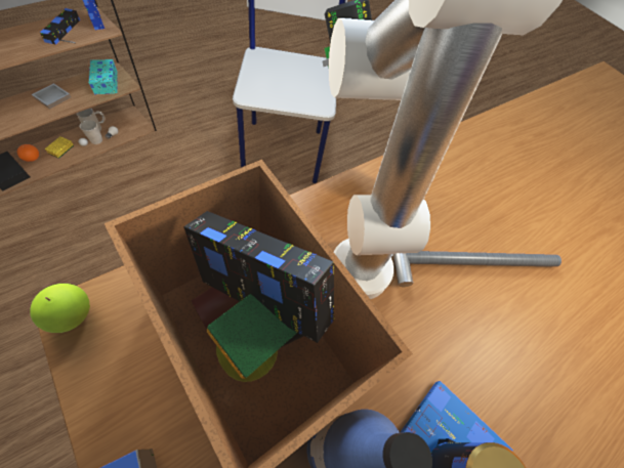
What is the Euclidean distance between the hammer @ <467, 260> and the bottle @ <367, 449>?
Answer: 0.47 metres
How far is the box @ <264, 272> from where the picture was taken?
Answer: 0.36 metres
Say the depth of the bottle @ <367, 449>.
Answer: 0.29 metres
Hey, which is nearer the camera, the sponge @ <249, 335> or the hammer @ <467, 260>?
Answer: The sponge
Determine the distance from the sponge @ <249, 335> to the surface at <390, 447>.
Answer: 0.20 metres
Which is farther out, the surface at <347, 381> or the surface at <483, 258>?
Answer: The surface at <483, 258>
